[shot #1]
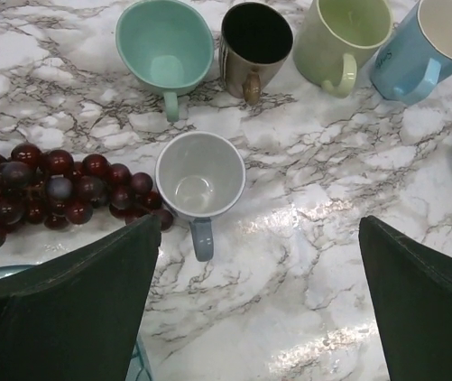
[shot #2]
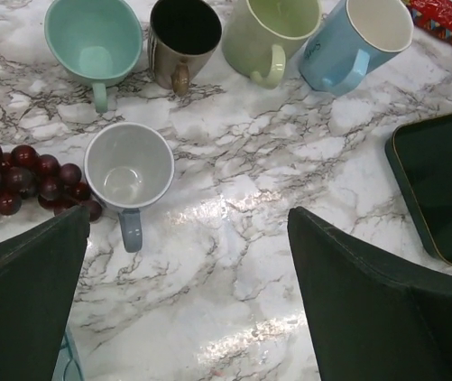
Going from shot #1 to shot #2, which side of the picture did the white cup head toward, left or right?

Left.

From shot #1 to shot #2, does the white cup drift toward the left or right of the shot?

Left.

